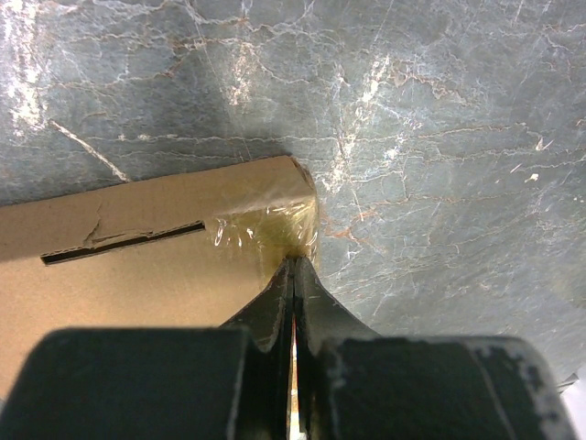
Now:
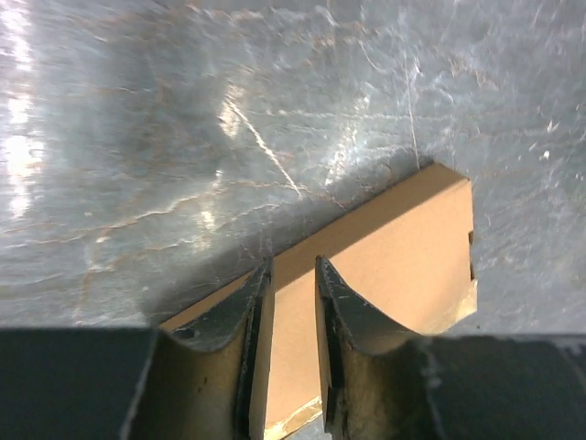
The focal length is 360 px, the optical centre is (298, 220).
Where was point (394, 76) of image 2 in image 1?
[306, 88]
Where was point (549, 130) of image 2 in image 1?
[539, 149]
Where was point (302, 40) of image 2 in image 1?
[153, 44]
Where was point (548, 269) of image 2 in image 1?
[536, 294]
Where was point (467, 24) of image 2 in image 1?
[413, 18]
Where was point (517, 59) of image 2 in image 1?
[492, 63]
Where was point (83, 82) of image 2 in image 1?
out of view
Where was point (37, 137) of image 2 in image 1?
out of view
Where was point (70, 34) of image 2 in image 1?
out of view
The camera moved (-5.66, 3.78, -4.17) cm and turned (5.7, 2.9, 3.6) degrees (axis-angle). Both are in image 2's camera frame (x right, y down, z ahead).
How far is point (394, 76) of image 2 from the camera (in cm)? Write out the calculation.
Match in image 1: (306, 88)
Lens distortion: small
Without the rotation = (306, 88) rotated by (-5.7, -2.9, -3.6) degrees = (281, 128)
Disparity in x = 281 − 394 = -113 px
Pixels from centre = 281 − 298 = -17 px
Depth = (focal length × move right − pixels from centre × move ahead) ÷ disparity = (360 × (-5.66) − (-17) × (-4.17)) ÷ (-113) = (-2037.6 − 70.89) ÷ (-113) = -2108.49 ÷ (-113) = 18.7 cm
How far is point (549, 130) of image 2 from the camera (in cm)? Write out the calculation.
Match in image 1: (539, 149)
Lens distortion: small
Without the rotation = (539, 149) rotated by (-5.7, -2.9, -3.6) degrees = (506, 174)
Disparity in y = 174 − 130 = 44 px
Pixels from centre = 174 − 220 = -46 px
Depth = (focal length × move down − pixels from centre × move ahead) ÷ disparity = (360 × 3.78 − (-46) × (-4.17)) ÷ 44 = (1360.8 − 191.82) ÷ 44 = 1168.98 ÷ 44 = 26.6 cm
